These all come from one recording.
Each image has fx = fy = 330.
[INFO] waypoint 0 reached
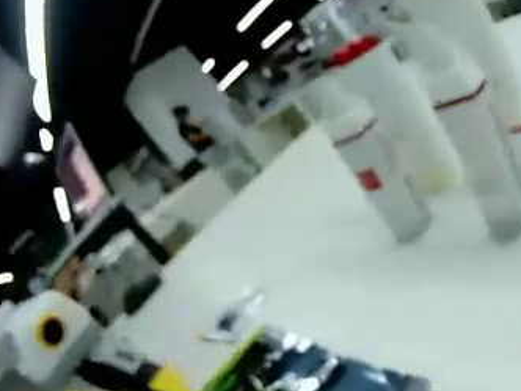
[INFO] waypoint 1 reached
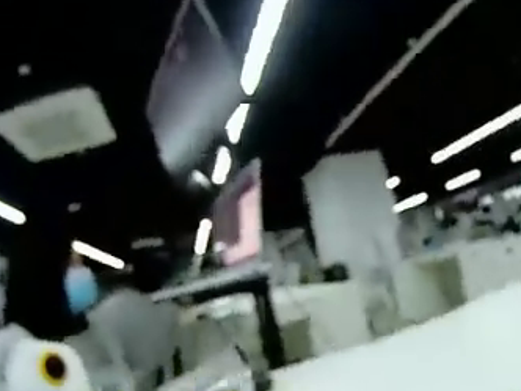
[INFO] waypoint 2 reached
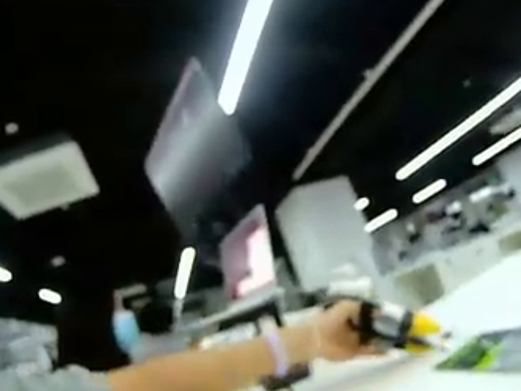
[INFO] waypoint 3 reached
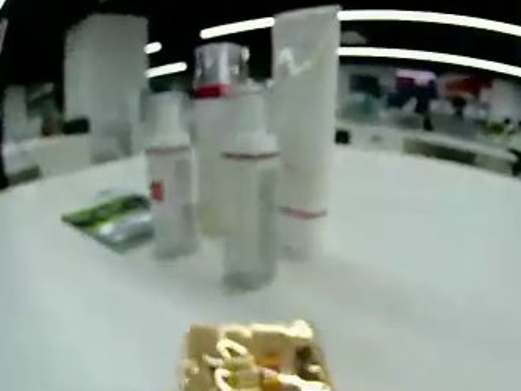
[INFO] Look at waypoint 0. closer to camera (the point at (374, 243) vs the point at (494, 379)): The point at (494, 379).
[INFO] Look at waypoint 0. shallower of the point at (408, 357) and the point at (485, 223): The point at (408, 357).
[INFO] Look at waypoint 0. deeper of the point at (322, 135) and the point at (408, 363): The point at (322, 135).
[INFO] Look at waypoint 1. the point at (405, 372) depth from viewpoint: 13.8 in.
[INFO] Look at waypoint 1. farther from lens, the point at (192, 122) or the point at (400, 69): The point at (400, 69).
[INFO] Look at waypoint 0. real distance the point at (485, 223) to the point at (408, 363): 4.0 in.
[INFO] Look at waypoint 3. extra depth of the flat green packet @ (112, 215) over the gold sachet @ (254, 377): 8.7 in.
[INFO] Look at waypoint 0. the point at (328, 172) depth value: 18.2 in.
